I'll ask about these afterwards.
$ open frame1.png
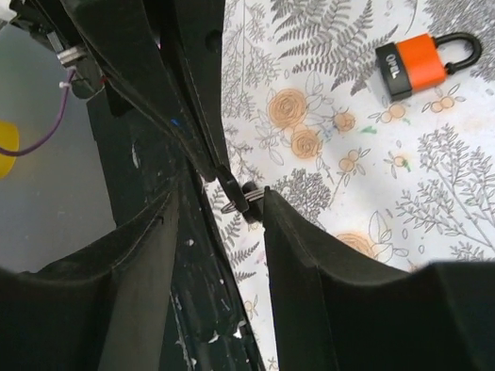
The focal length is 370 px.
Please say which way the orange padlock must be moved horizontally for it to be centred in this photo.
left

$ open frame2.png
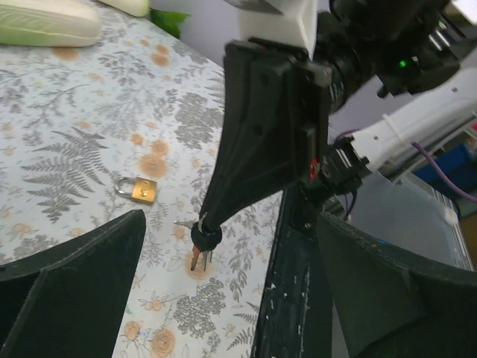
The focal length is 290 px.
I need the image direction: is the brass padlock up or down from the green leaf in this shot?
down

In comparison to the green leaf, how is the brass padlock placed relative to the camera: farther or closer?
closer

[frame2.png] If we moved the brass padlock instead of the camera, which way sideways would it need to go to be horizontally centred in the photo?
right

